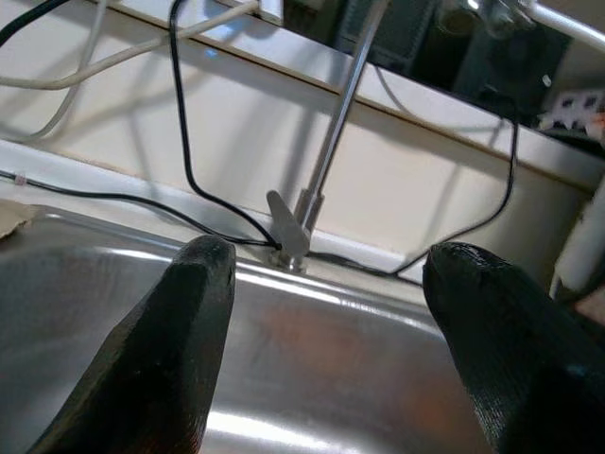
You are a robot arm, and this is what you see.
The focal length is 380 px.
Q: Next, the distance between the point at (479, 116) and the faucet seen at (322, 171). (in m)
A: 0.211
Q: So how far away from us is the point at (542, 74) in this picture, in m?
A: 0.504
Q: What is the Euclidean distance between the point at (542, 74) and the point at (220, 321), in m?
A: 0.583
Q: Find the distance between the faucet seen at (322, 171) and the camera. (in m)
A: 0.408
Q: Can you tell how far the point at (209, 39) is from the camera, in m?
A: 0.388
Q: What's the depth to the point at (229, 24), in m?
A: 0.383
